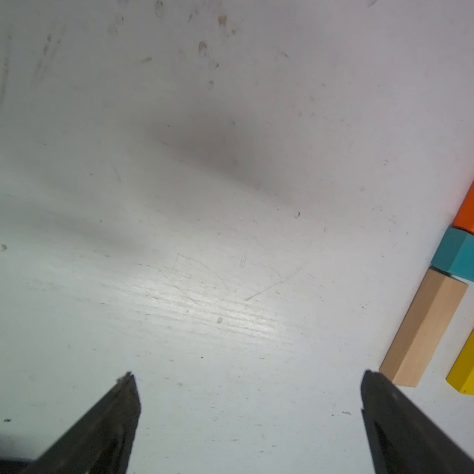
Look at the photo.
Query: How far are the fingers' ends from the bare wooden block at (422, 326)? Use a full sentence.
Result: The gap between the jaw tips and the bare wooden block at (422, 326) is about 16.1 cm.
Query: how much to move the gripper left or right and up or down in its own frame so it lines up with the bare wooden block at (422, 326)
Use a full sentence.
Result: To center the bare wooden block at (422, 326) on the tool axis, the gripper moves 12.4 cm right and 5.8 cm down.
